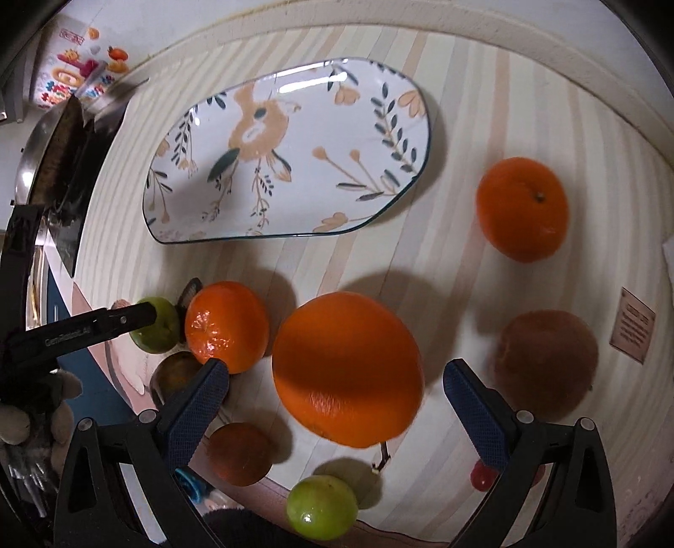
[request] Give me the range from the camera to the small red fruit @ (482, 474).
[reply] The small red fruit @ (482, 474) sits about 0.124 metres away.
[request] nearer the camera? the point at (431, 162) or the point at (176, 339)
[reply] I'd say the point at (431, 162).
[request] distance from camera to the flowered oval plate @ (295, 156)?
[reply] I'd say 0.175 metres.
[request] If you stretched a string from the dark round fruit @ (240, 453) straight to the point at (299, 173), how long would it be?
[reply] About 0.207 metres.
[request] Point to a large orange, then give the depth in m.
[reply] (347, 371), 0.103 metres
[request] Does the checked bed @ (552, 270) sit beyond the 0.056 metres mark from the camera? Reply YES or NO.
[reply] I can't tell, because I don't see any checked bed.
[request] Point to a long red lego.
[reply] I can't see the long red lego here.
